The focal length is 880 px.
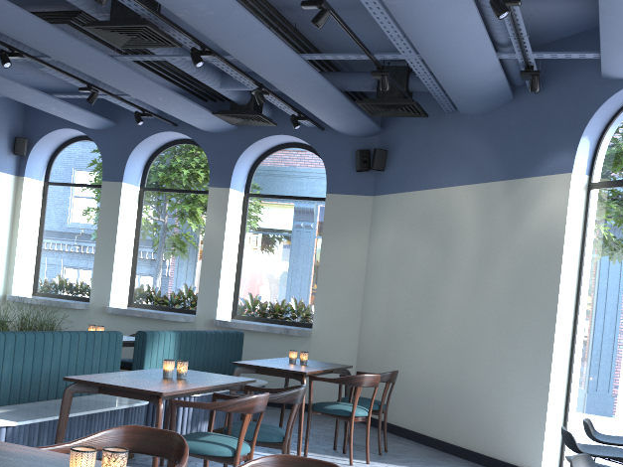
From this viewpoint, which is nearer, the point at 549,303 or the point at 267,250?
the point at 549,303

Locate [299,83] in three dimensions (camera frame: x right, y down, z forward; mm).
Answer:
(-118, -1407, 8429)

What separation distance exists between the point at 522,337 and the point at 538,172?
1.49 m

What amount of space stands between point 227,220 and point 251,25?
15.3 feet

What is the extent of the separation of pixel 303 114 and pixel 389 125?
42.1 inches

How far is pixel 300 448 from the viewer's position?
291 inches

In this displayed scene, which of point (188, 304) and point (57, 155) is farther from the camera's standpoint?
point (57, 155)

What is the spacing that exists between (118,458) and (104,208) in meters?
9.62

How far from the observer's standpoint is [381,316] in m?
10.2

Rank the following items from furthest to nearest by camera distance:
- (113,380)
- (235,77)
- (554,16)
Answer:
(235,77) → (554,16) → (113,380)

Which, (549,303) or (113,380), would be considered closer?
(113,380)

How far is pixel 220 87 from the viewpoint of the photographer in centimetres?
977

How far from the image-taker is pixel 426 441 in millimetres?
9028

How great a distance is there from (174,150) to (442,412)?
17.9ft

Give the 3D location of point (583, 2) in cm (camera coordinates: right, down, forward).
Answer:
(211, -179, 715)

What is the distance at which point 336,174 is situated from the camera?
1086cm

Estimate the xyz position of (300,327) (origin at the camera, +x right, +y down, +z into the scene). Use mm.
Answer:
(-141, 1202, 11240)

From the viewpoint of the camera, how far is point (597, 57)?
713cm

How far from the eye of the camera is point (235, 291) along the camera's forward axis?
38.2 ft

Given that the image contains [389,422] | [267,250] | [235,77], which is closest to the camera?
[235,77]

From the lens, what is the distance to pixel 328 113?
961 centimetres

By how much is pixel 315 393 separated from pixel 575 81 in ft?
15.9

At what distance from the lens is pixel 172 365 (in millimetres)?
5833
